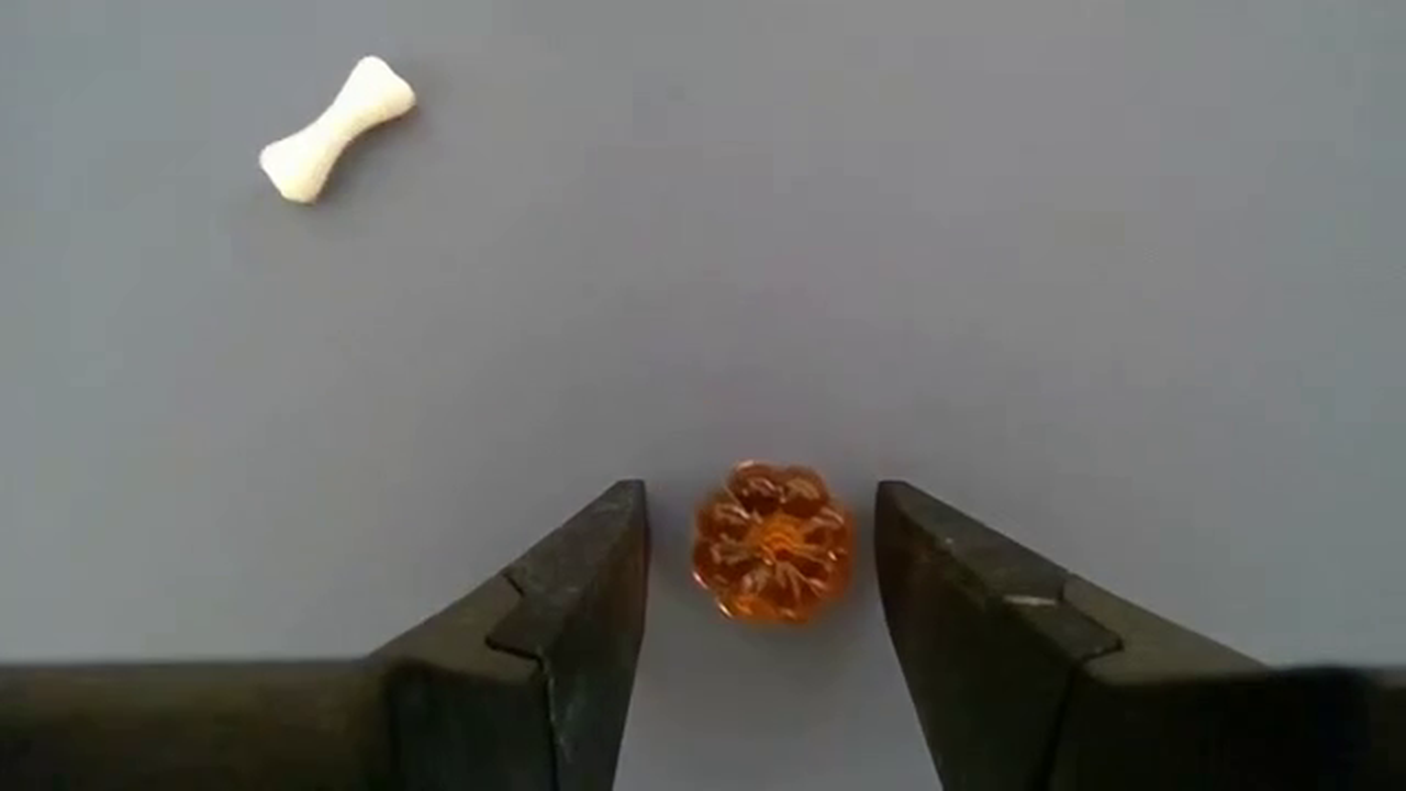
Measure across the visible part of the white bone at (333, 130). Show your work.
True span ≈ 2.4 cm
Endpoints: (277, 185), (394, 73)
Span in the image = √((394 − 277)² + (185 − 73)²) = 162 px
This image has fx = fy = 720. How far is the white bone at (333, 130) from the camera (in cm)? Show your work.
Depth = focal length × true span / span in the image = 720 × 2.4 / 162 = 10.7 cm
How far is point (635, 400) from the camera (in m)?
0.109
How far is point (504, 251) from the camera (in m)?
0.110
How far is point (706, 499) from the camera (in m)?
0.106
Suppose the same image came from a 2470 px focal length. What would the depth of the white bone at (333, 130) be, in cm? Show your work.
Depth = focal length × true span / span in the image = 2470 × 2.4 / 162 = 36.6 cm
